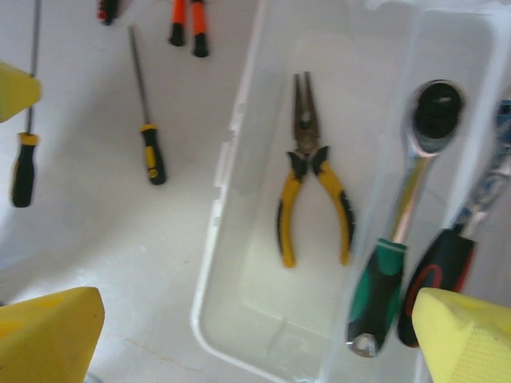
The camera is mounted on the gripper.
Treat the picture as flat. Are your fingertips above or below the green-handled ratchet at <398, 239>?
below

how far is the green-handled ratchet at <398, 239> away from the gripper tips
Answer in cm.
10.7 centimetres

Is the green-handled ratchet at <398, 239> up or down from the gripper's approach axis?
down

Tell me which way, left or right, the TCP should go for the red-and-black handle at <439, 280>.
right

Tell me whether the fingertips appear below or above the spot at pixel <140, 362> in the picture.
above

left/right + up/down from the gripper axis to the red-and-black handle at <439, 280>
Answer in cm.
right 9.0 centimetres, down 3.7 centimetres

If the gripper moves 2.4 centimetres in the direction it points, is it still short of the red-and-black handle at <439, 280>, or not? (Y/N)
Y

